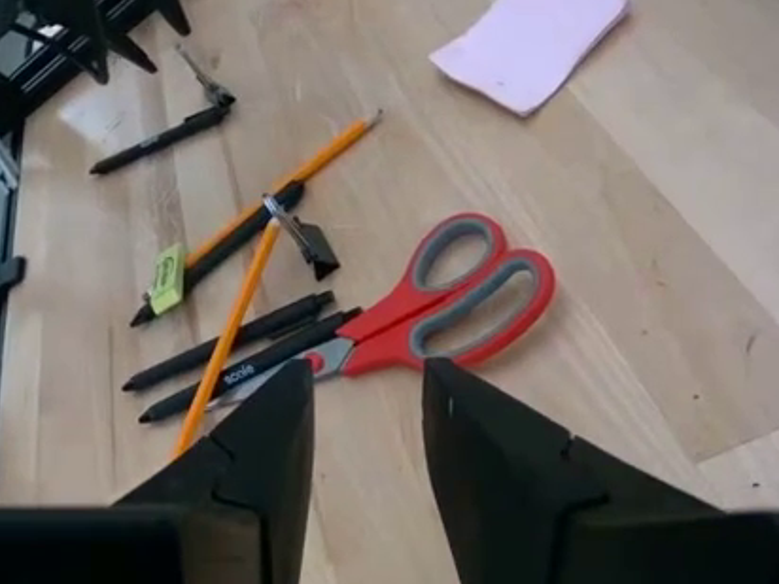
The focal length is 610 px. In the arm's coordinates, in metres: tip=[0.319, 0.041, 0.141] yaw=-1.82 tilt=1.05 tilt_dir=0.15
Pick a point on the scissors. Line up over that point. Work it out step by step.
Scissors: pixel (380, 341)
Where the gripper would land: (568, 523)
Error right in the picture ≈ -0.061 m
Error up in the picture ≈ 0.083 m
Picture right, in the arm's axes = (cos(yaw), sin(yaw)) = (cos(-1.82), sin(-1.82)) = (-0.247, -0.969)
Picture up, in the arm's axes = (-sin(yaw), cos(yaw)) = (0.969, -0.247)
Move = error right × picture right + error up × picture up = -0.061 × (-0.247, -0.969) + 0.083 × (0.969, -0.247) = (0.095, 0.039) m
Target = tip + move = (0.319, 0.041) + (0.095, 0.039) = (0.414, 0.080) m
Distance to move = √(0.095² + 0.039²) = 0.103 m
Lined up before moving (within 0.02 m)? 0.103 ≥ 0.02, so no
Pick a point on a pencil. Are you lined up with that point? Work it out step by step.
Pencil: pixel (220, 354)
Where the gripper would land: (568, 523)
Error right in the picture ≈ -0.149 m
Error up in the picture ≈ 0.096 m
Picture right, in the arm's axes = (cos(yaw), sin(yaw)) = (cos(-1.82), sin(-1.82)) = (-0.247, -0.969)
Picture up, in the arm's axes = (-sin(yaw), cos(yaw)) = (0.969, -0.247)
Move = error right × picture right + error up × picture up = -0.149 × (-0.247, -0.969) + 0.096 × (0.969, -0.247) = (0.130, 0.121) m
Target = tip + move = (0.319, 0.041) + (0.130, 0.121) = (0.449, 0.162) m
Distance to move = √(0.130² + 0.121²) = 0.178 m
Lined up (within 0.02 m)? 0.178 ≥ 0.02, so no
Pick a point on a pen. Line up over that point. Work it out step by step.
Pen: pixel (299, 312)
Where the gripper would land: (568, 523)
Error right in the picture ≈ -0.106 m
Error up in the picture ≈ 0.112 m
Picture right, in the arm's axes = (cos(yaw), sin(yaw)) = (cos(-1.82), sin(-1.82)) = (-0.247, -0.969)
Picture up, in the arm's axes = (-sin(yaw), cos(yaw)) = (0.969, -0.247)
Move = error right × picture right + error up × picture up = -0.106 × (-0.247, -0.969) + 0.112 × (0.969, -0.247) = (0.135, 0.075) m
Target = tip + move = (0.319, 0.041) + (0.135, 0.075) = (0.454, 0.116) m
Distance to move = √(0.135² + 0.075²) = 0.154 m
Lined up before moving (within 0.02 m)? 0.154 ≥ 0.02, so no
